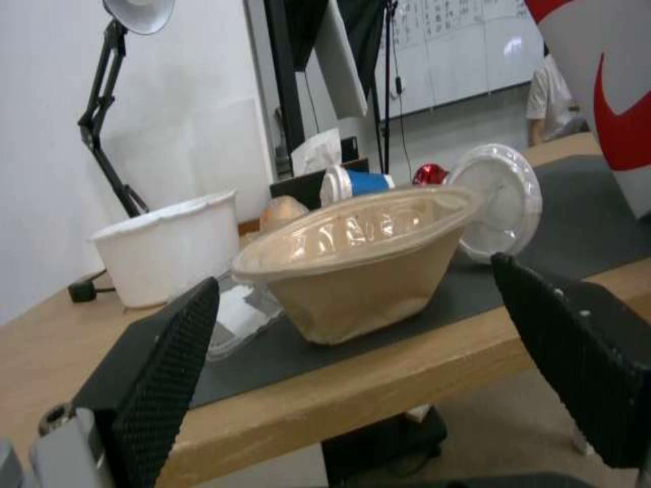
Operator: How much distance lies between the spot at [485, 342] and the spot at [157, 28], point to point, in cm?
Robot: 57.3
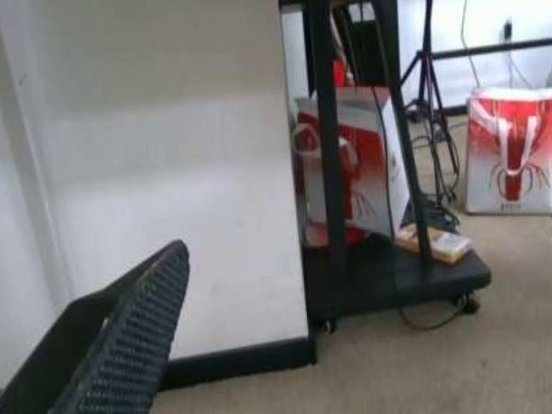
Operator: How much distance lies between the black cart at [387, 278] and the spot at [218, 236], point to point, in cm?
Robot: 39.2
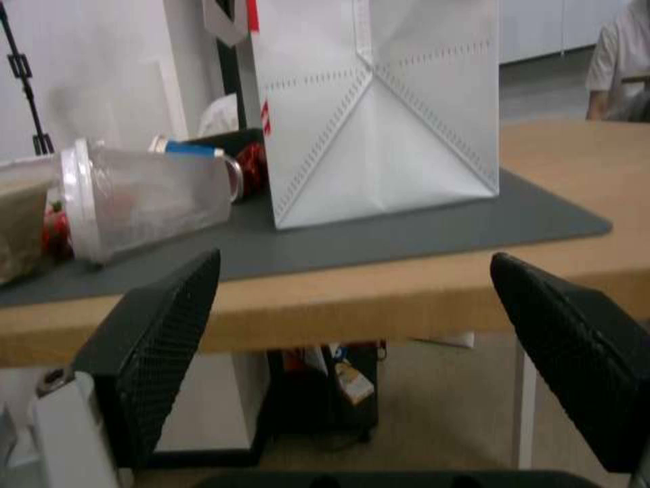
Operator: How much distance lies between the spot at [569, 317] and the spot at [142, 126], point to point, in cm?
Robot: 93.6
